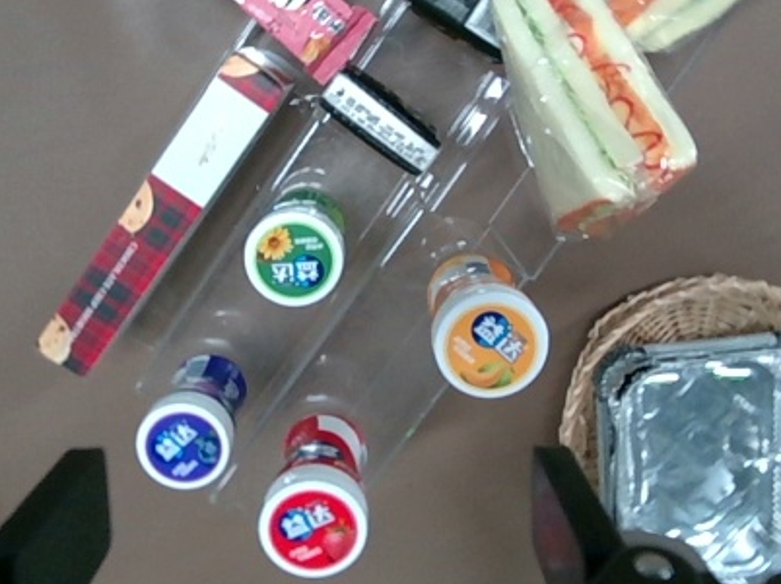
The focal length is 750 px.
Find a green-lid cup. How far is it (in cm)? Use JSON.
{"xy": [292, 259], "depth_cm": 41.3}
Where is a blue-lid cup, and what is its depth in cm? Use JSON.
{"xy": [185, 435], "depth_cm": 43.1}
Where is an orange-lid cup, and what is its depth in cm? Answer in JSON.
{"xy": [488, 336], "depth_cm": 35.5}
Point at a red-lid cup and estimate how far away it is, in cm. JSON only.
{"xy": [311, 524], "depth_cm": 37.9}
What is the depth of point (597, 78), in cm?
35.2
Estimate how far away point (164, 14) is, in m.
0.558
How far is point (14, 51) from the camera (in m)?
0.564
